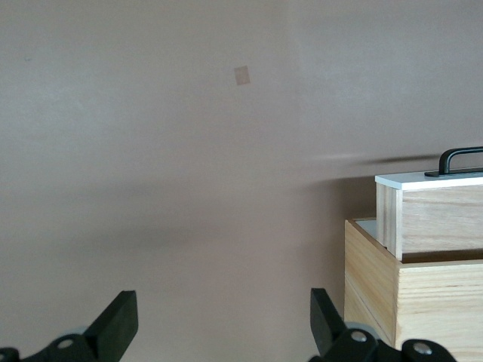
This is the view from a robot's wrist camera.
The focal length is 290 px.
Forward distance along the gripper's pointing direction, fingertips to the handle? No need to be exact. Tell me briefly. Roughly 229 millimeters.
The gripper should point straight at the handle. How far must it move in each in-plane direction? No need to be exact. Tell me briefly. 280 millimeters right and 79 millimeters up, then it's aligned.
